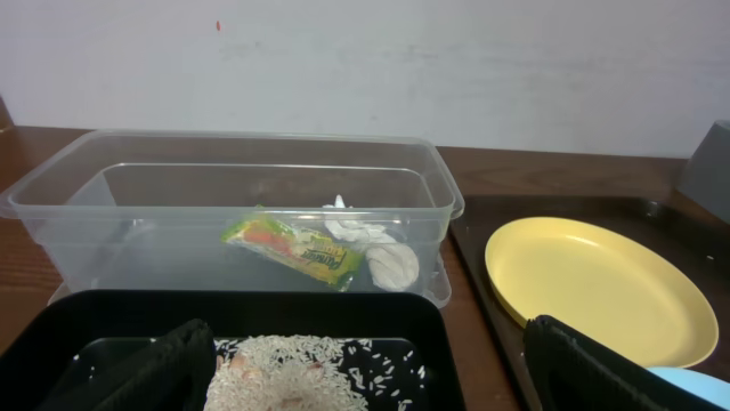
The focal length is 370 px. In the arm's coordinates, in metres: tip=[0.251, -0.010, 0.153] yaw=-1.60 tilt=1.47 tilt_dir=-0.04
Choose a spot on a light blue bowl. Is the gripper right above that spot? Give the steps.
Light blue bowl: pixel (711, 388)
Going straight down, the gripper lands: below the image
Offset right in the image ≈ 0.213 m
Offset up in the image ≈ 0.064 m
Image right, in the arm's axes = (cos(yaw), sin(yaw)) = (cos(-1.60), sin(-1.60)) = (-0.029, -1.000)
Image up, in the arm's axes = (-sin(yaw), cos(yaw)) = (1.000, -0.029)
Move = offset right × image right + offset up × image up = 0.213 × (-0.029, -1.000) + 0.064 × (1.000, -0.029) = (0.058, -0.215) m
Goal = tip + move = (0.251, -0.010) + (0.058, -0.215) = (0.309, -0.225) m
Distance to move = √(0.058² + (-0.215)²) = 0.223 m
Lined up (within 0.02 m)? 0.223 ≥ 0.02, so no
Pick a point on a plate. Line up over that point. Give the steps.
Plate: pixel (574, 273)
Going straight down, the gripper lands: below the image
Offset right in the image ≈ 0.214 m
Offset up in the image ≈ 0.207 m
Image right, in the arm's axes = (cos(yaw), sin(yaw)) = (cos(-1.60), sin(-1.60)) = (-0.029, -1.000)
Image up, in the arm's axes = (-sin(yaw), cos(yaw)) = (1.000, -0.029)
Move = offset right × image right + offset up × image up = 0.214 × (-0.029, -1.000) + 0.207 × (1.000, -0.029) = (0.201, -0.220) m
Goal = tip + move = (0.251, -0.010) + (0.201, -0.220) = (0.452, -0.230) m
Distance to move = √(0.201² + (-0.220)²) = 0.298 m
Already lined up (within 0.02 m)? 0.298 ≥ 0.02, so no
